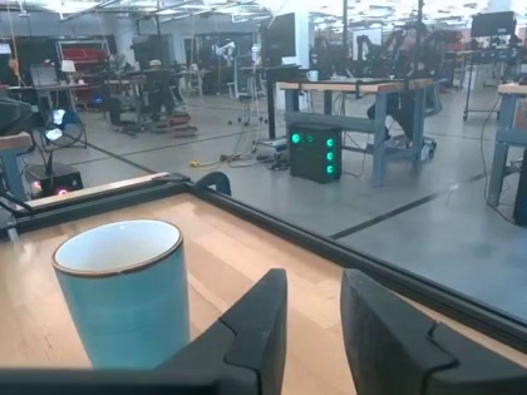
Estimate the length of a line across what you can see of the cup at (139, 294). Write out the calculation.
True span: about 8.4 cm
Opposite edges: (67, 302), (187, 289)
Apparent span = sqrt((187 - 67)^2 + (302 - 289)^2) = 121 px
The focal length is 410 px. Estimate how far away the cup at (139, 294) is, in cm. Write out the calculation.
Depth = focal length * true span / apparent span = 410 * 8.4 / 121 = 28.5 cm
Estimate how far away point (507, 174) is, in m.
3.10
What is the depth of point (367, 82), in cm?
277.3
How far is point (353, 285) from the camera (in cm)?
9.3
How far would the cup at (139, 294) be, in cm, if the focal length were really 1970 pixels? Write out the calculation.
Depth = focal length * true span / apparent span = 1970 * 8.4 / 121 = 136.8 cm
